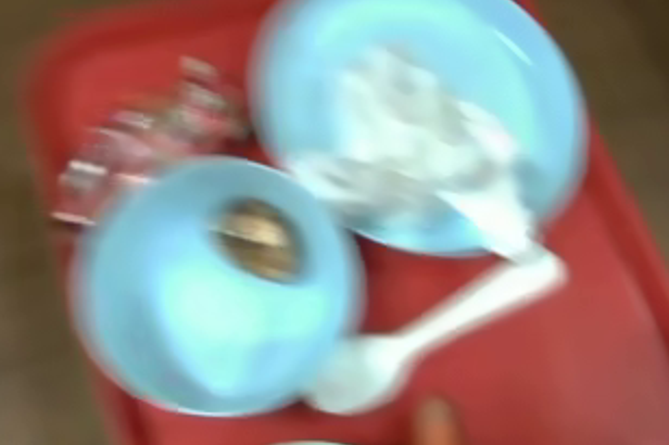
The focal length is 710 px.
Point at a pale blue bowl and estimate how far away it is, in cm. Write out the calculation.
Pixel: (213, 337)
Opposite edges: (114, 205), (316, 373)
Size in the image = sqrt((316 - 114)**2 + (373 - 205)**2) = 263 px
Physical size ~ 11.8 cm
Distance = focal length * physical size / size in the image = 710 * 11.8 / 263 = 31.9 cm
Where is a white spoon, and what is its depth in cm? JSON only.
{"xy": [363, 376], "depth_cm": 34.6}
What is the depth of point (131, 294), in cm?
32.7
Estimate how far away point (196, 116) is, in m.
0.373
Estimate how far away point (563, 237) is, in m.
0.402
